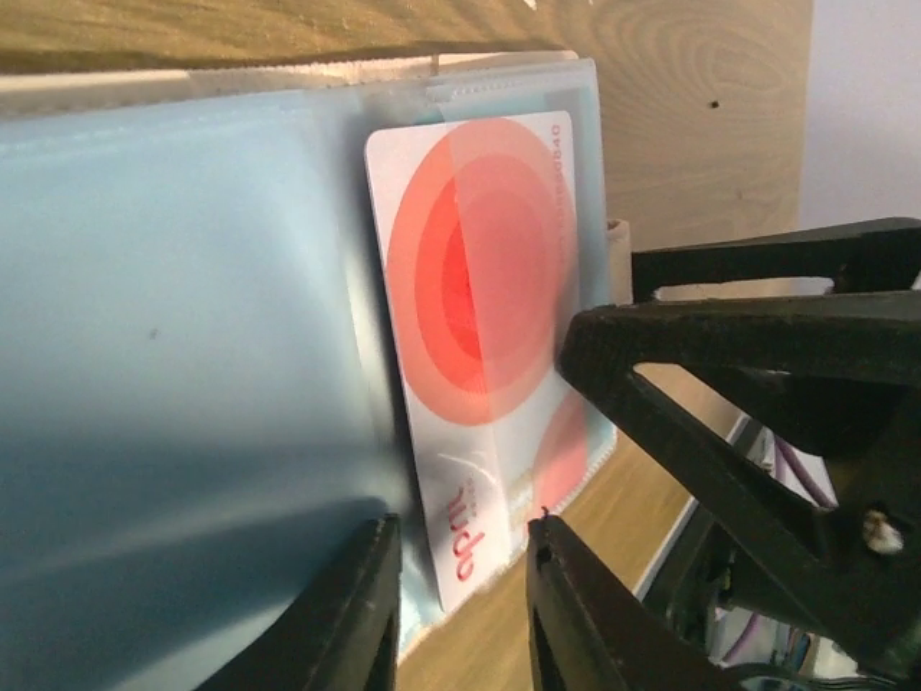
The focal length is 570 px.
Input: How far forward must the end effector still travel before its fingertips draw even with the red-marked card near (475, 209)?
Output: 2.6 cm
Input: Aligning with the red-marked card near (475, 209). Lateral correction? Vertical correction?
Output: Right: 0.2 cm, up: 5.2 cm
